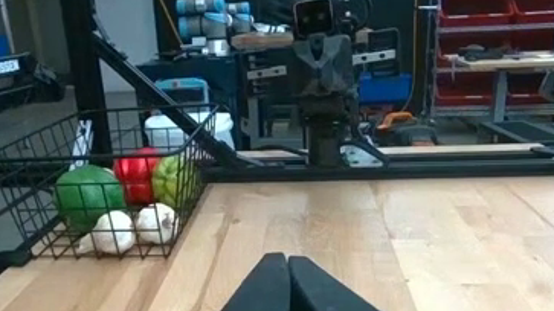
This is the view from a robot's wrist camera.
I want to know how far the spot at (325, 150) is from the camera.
761 mm.

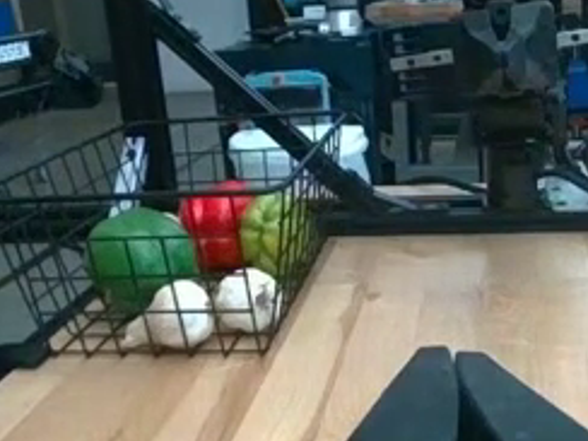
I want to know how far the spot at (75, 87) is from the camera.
822 mm.

